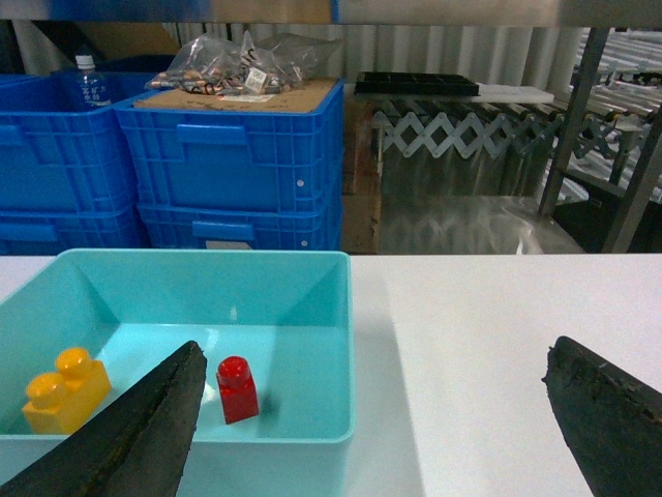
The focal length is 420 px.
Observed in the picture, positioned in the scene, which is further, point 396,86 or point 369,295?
point 396,86

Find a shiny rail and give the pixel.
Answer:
(467, 11)

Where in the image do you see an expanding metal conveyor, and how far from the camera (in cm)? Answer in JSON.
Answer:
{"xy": [467, 130], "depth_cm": 150.8}

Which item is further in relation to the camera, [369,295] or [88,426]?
[369,295]

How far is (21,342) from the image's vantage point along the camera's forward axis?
1.245ft

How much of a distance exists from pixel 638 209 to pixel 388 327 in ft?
2.796

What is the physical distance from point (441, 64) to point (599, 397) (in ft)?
7.095

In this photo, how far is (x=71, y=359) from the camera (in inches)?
14.16

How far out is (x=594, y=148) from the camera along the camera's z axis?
153.7cm

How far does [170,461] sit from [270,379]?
0.353m

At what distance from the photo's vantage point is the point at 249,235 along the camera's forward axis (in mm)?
683

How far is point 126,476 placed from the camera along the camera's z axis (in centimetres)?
6.7

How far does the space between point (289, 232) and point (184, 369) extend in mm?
607

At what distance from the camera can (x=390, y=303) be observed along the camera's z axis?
545 millimetres

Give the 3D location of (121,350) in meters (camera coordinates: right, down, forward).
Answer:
(-0.235, 0.100, 0.455)

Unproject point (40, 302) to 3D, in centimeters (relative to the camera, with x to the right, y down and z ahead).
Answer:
(-28.8, 4.2, 40.5)

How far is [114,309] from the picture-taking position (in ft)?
1.587

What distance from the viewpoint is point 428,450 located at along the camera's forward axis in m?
0.363

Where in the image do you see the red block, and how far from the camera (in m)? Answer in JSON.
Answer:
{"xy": [237, 389], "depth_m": 0.361}

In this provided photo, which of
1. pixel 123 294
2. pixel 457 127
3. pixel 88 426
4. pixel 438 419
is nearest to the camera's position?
pixel 88 426
